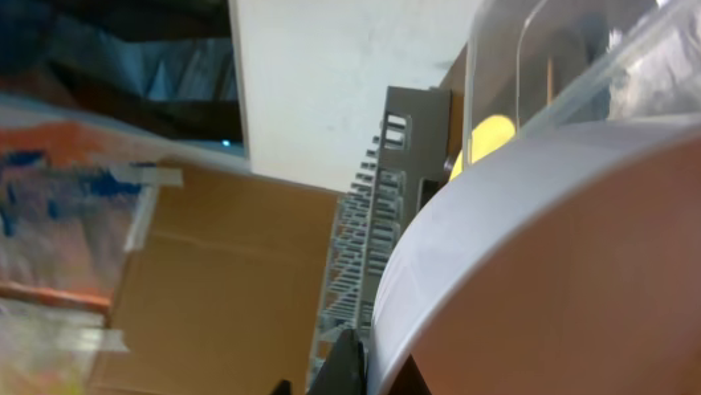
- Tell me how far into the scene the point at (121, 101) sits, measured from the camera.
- ~1.148 m
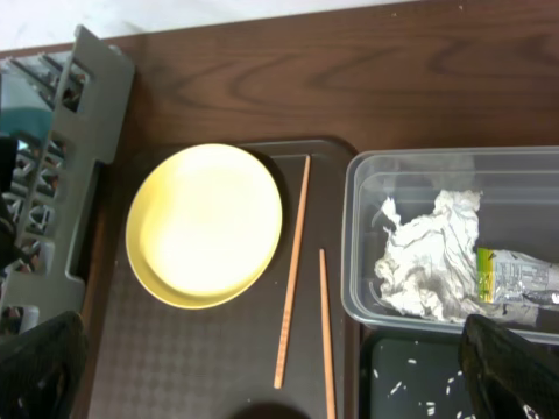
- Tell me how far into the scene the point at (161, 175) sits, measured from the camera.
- ~0.453 m
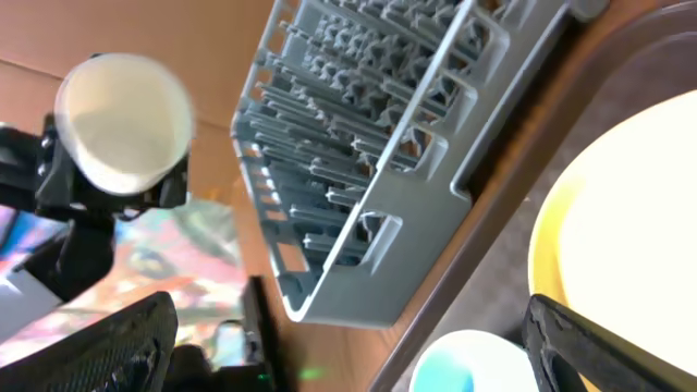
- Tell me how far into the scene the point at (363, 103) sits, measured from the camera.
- ~0.445 m
